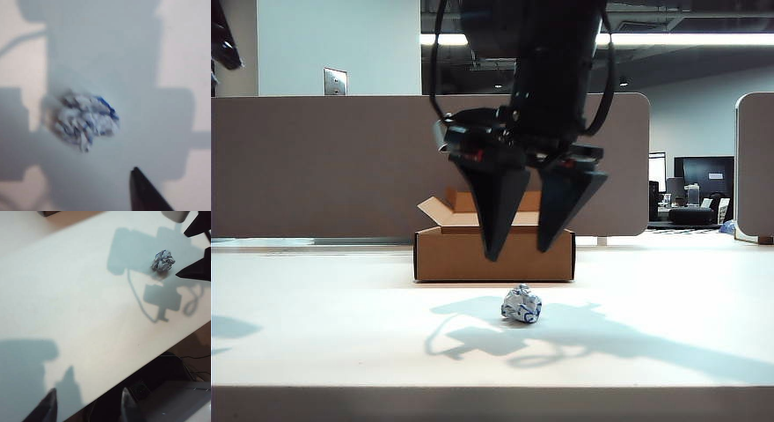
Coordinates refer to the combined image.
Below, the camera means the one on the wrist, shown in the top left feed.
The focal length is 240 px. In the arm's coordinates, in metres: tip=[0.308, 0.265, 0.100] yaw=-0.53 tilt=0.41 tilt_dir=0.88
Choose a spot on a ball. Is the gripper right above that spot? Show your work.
Ball: pixel (84, 119)
Where the gripper would land: (64, 128)
Gap right in the image ≈ 0.012 m
Gap up in the image ≈ 0.006 m
Image right, in the arm's axes = (cos(yaw), sin(yaw)) = (cos(-0.53), sin(-0.53)) = (0.863, -0.506)
Image up, in the arm's axes = (-sin(yaw), cos(yaw)) = (0.506, 0.863)
Move = gap right × image right + gap up × image up = 0.012 × (0.863, -0.506) + 0.006 × (0.506, 0.863) = (0.013, -0.001) m
Goal = tip + move = (0.308, 0.265) + (0.013, -0.001) = (0.321, 0.264) m
Length of the move = √(0.013² + (-0.001)²) = 0.013 m
Lined up (within 0.02 m)? 0.013 < 0.02, so yes
